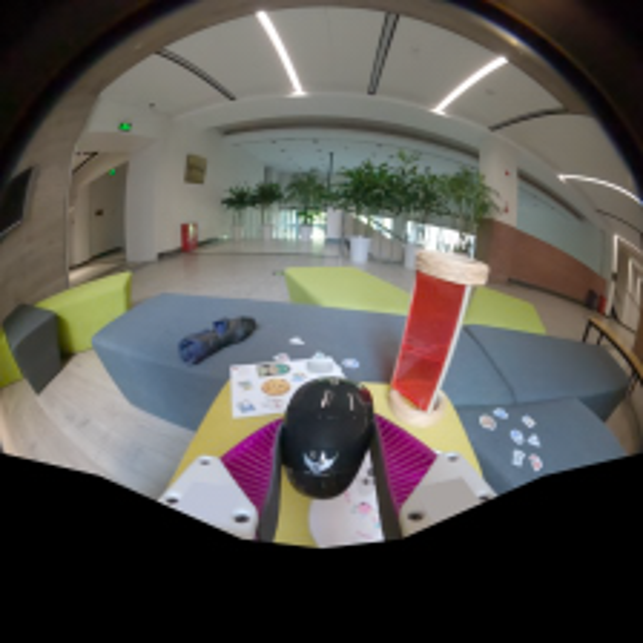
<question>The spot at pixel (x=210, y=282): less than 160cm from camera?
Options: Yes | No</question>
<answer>No</answer>
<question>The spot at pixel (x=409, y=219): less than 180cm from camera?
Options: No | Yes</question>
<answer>No</answer>
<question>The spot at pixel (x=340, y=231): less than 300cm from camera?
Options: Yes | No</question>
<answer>No</answer>
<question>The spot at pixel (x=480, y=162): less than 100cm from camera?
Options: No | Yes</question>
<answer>No</answer>
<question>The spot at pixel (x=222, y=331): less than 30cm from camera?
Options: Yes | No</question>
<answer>No</answer>
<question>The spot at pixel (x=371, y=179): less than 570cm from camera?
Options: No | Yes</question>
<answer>Yes</answer>
